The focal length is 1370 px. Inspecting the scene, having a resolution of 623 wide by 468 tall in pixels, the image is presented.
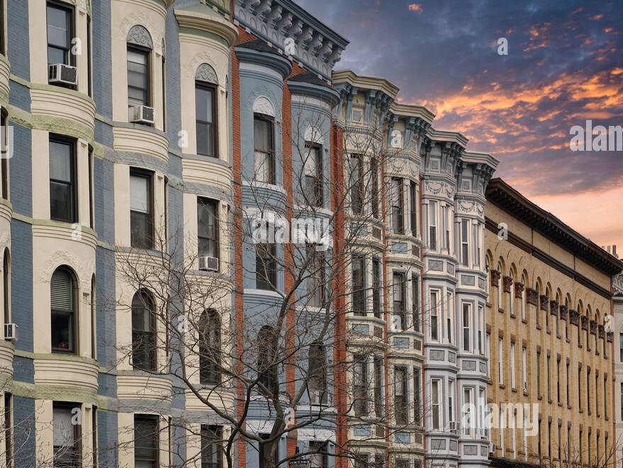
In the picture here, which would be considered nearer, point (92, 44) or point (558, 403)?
point (92, 44)

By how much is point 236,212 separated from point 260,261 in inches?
133

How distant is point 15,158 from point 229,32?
11198 millimetres

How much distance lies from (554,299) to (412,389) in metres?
24.3

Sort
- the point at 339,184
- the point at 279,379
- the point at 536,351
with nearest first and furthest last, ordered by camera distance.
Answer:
the point at 339,184 → the point at 279,379 → the point at 536,351

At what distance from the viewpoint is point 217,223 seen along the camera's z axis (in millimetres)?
40948

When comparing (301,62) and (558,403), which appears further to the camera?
(558,403)

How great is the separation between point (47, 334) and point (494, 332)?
3646cm

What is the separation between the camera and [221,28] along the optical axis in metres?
42.1

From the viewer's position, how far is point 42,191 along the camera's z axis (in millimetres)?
33997

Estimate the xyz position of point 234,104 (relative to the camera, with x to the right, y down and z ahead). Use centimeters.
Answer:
(-245, -412, 4382)

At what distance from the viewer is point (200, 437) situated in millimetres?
39269

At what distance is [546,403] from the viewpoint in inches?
2897

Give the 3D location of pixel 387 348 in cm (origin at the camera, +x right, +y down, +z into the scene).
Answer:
(201, 304, 3622)

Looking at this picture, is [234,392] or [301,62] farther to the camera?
[301,62]

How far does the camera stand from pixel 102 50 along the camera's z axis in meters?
37.2

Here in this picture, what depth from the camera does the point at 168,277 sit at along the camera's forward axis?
3231 centimetres

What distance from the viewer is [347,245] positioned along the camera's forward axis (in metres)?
31.8

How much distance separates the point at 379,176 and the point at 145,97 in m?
17.4

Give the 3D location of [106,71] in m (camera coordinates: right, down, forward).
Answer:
(-5.56, -4.41, 37.28)

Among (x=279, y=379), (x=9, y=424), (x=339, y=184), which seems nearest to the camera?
(x=9, y=424)

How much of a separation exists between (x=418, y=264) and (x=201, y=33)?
1875 cm

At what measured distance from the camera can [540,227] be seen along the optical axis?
74.8 m
